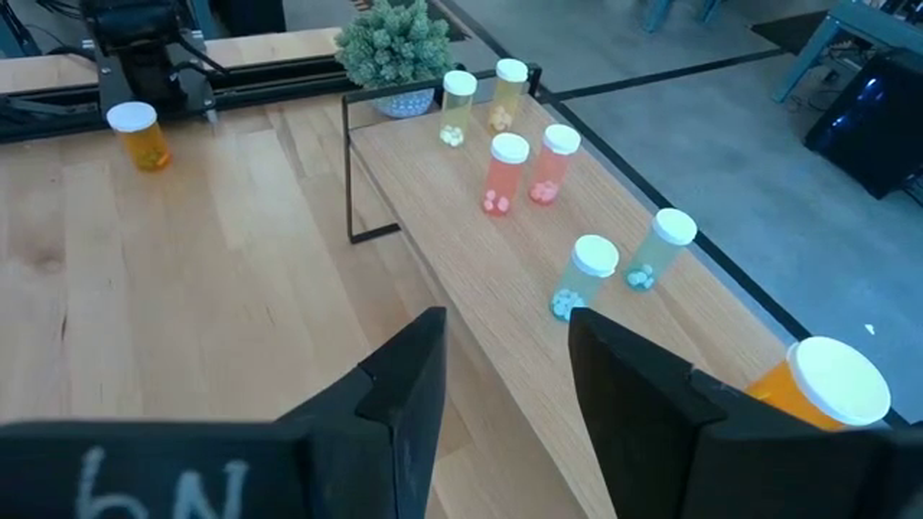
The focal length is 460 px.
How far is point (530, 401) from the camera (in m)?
0.274
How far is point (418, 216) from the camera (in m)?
0.357
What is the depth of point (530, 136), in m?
0.441
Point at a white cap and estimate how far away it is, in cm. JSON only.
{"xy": [841, 382], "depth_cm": 23.1}
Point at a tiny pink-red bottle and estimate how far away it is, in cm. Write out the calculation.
Pixel: (563, 137)
Edges: (544, 205), (565, 126)
Span in pixels = √((565 − 544)² + (205 − 126)²) = 82 px
Real span ≈ 6.6 cm
Distance = focal length × real span ÷ span in pixels = 460 × 6.6 ÷ 82 = 37.0 cm
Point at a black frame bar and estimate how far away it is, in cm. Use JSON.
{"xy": [372, 235], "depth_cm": 52.5}
